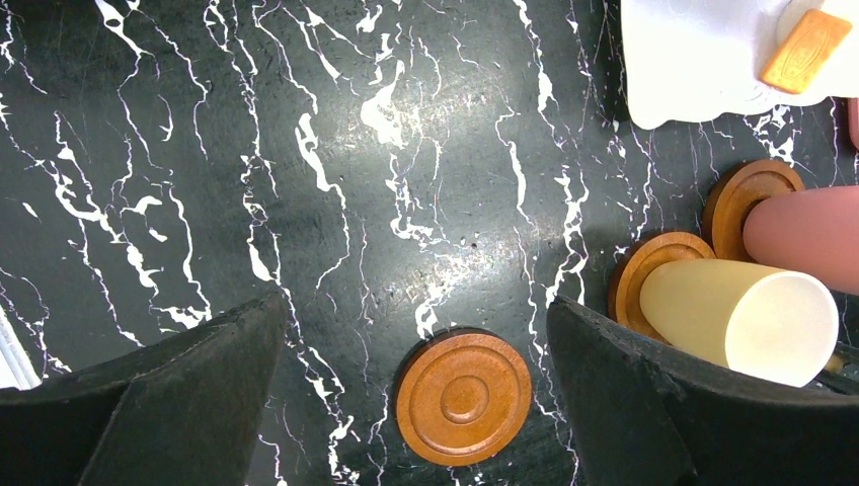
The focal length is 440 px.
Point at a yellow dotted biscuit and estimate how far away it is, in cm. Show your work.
Position in the image: (818, 34)
Edges: (787, 38), (823, 64)
Apparent span = √((823 − 787)² + (64 − 38)²) = 44 px
True span ≈ 3.5 cm
Distance = focal length × true span / apparent span = 440 × 3.5 / 44 = 35.0 cm
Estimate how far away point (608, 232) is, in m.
0.36
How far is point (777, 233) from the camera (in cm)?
35.3
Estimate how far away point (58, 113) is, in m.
0.26
